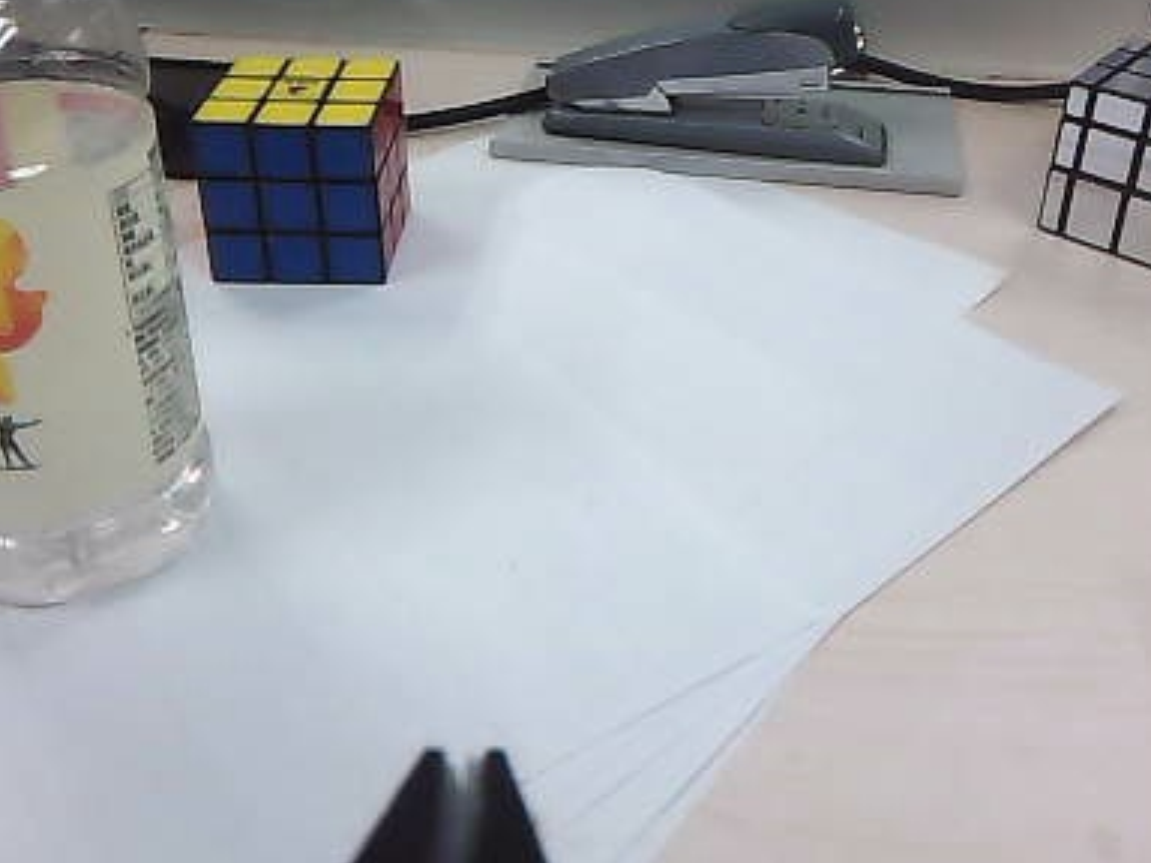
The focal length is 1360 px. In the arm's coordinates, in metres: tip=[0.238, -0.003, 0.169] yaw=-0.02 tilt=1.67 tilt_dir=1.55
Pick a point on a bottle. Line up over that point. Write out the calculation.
Bottle: pixel (4, 166)
Going straight down, the gripper lands: below the image
Error right in the image: about -0.108 m
Error up in the image: about 0.174 m
Image right, in the arm's axes = (cos(yaw), sin(yaw)) = (cos(-0.02), sin(-0.02)) = (1.000, -0.020)
Image up, in the arm's axes = (-sin(yaw), cos(yaw)) = (0.020, 1.000)
Move = error right * image right + error up * image up = -0.108 * (1.000, -0.020) + 0.174 * (0.020, 1.000) = (-0.105, 0.176) m
Target = tip + move = (0.238, -0.003) + (-0.105, 0.176) = (0.133, 0.173) m
Distance to move = sqrt((-0.105)^2 + 0.176^2) = 0.205 m
Already lined up (within 0.02 m)? 0.205 >= 0.02, so no
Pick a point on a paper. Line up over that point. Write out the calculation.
Paper: pixel (484, 516)
Going straight down, the gripper lands: below the image
Error right in the image: about -0.022 m
Error up in the image: about 0.210 m
Image right, in the arm's axes = (cos(yaw), sin(yaw)) = (cos(-0.02), sin(-0.02)) = (1.000, -0.020)
Image up, in the arm's axes = (-sin(yaw), cos(yaw)) = (0.020, 1.000)
Move = error right * image right + error up * image up = -0.022 * (1.000, -0.020) + 0.210 * (0.020, 1.000) = (-0.018, 0.210) m
Target = tip + move = (0.238, -0.003) + (-0.018, 0.210) = (0.220, 0.207) m
Distance to move = sqrt((-0.018)^2 + 0.210^2) = 0.211 m
Already lined up (within 0.02 m)? 0.211 >= 0.02, so no
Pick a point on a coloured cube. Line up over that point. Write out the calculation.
Coloured cube: pixel (304, 160)
Going straight down, the gripper lands: below the image
Error right in the image: about -0.086 m
Error up in the image: about 0.320 m
Image right, in the arm's axes = (cos(yaw), sin(yaw)) = (cos(-0.02), sin(-0.02)) = (1.000, -0.020)
Image up, in the arm's axes = (-sin(yaw), cos(yaw)) = (0.020, 1.000)
Move = error right * image right + error up * image up = -0.086 * (1.000, -0.020) + 0.320 * (0.020, 1.000) = (-0.080, 0.322) m
Target = tip + move = (0.238, -0.003) + (-0.080, 0.322) = (0.158, 0.319) m
Distance to move = sqrt((-0.080)^2 + 0.322^2) = 0.332 m
Already lined up (within 0.02 m)? 0.332 >= 0.02, so no
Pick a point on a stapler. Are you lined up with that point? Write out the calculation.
Stapler: pixel (720, 91)
Going straight down, the gripper lands: below the image
Error right in the image: about 0.051 m
Error up in the image: about 0.430 m
Image right, in the arm's axes = (cos(yaw), sin(yaw)) = (cos(-0.02), sin(-0.02)) = (1.000, -0.020)
Image up, in the arm's axes = (-sin(yaw), cos(yaw)) = (0.020, 1.000)
Move = error right * image right + error up * image up = 0.051 * (1.000, -0.020) + 0.430 * (0.020, 1.000) = (0.060, 0.429) m
Target = tip + move = (0.238, -0.003) + (0.060, 0.429) = (0.298, 0.426) m
Distance to move = sqrt(0.060^2 + 0.429^2) = 0.433 m
Lined up (within 0.02 m)? 0.433 >= 0.02, so no
